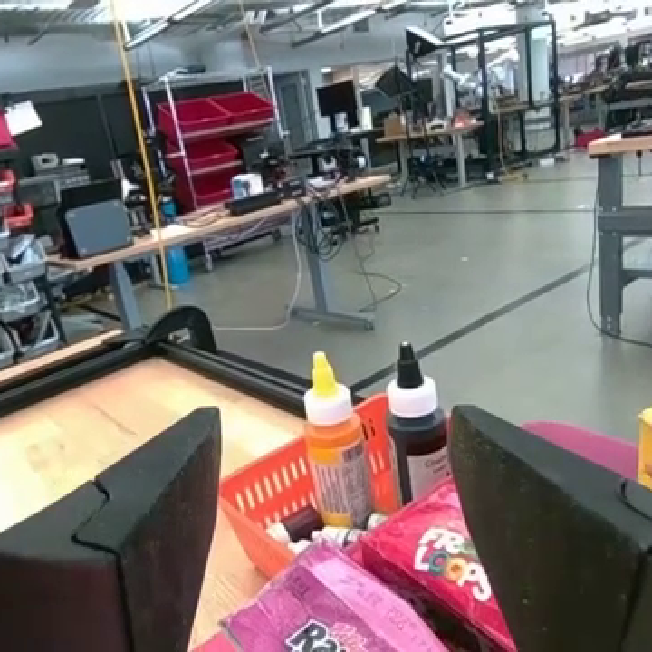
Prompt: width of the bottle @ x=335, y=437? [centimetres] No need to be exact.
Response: Something like 3 cm.

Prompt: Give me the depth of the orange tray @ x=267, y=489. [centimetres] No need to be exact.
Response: 36 cm.

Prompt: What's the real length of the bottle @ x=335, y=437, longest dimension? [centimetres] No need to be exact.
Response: Estimated 11 cm.

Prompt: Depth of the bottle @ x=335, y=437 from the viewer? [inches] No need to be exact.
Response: 13 in from the camera.

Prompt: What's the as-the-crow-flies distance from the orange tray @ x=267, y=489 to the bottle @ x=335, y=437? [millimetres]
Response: Approximately 62 mm.

